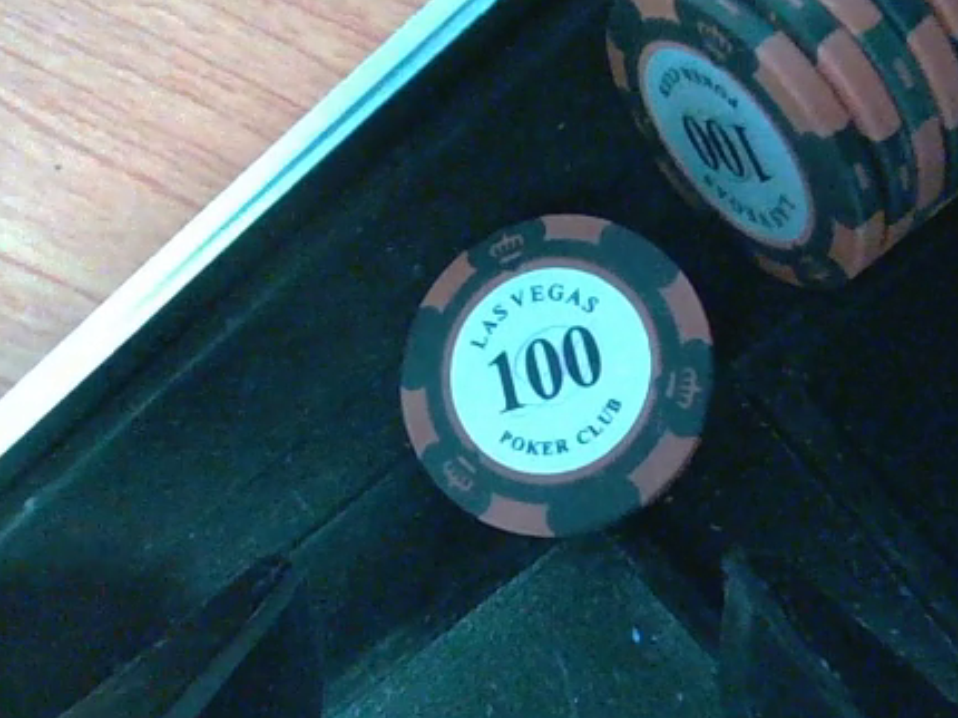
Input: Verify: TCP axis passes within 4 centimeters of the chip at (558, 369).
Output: Yes
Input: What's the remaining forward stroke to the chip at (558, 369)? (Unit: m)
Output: The forward distance from the fingertips along the tool axis to the chip at (558, 369) is 0.02 meters.
